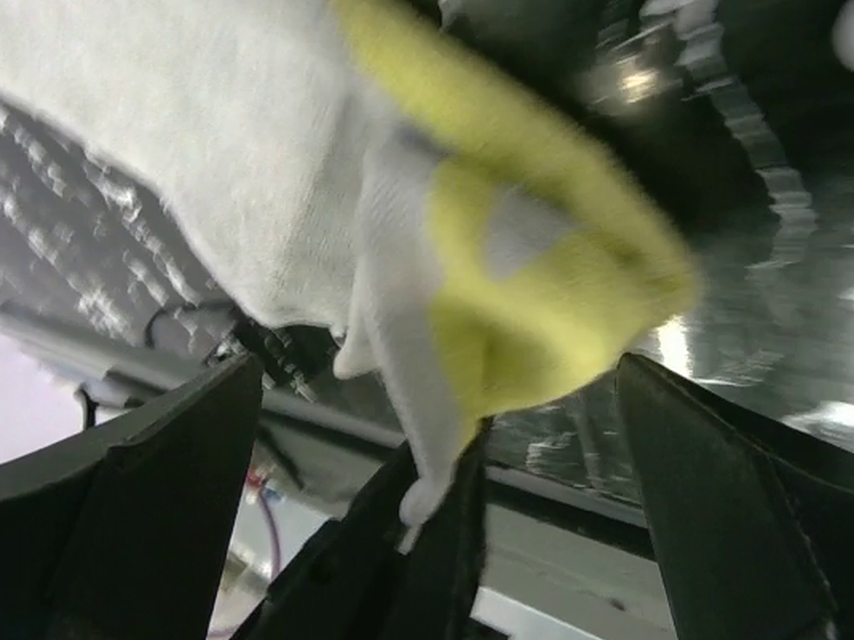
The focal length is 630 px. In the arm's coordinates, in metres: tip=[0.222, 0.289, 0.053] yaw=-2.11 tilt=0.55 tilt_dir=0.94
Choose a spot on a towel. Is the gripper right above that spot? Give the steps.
Towel: pixel (211, 24)
Where the gripper would land: (518, 257)
Error right in the picture: about -0.094 m
Error up in the picture: about 0.048 m
Picture right, in the arm's axes = (cos(yaw), sin(yaw)) = (cos(-2.11), sin(-2.11)) = (-0.513, -0.858)
Picture up, in the arm's axes = (-sin(yaw), cos(yaw)) = (0.858, -0.513)
Move = error right * picture right + error up * picture up = -0.094 * (-0.513, -0.858) + 0.048 * (0.858, -0.513) = (0.089, 0.056) m
Target = tip + move = (0.222, 0.289) + (0.089, 0.056) = (0.311, 0.345) m
Distance to move = sqrt(0.089^2 + 0.056^2) = 0.105 m
Lined up (within 0.02 m)? 0.105 >= 0.02, so no
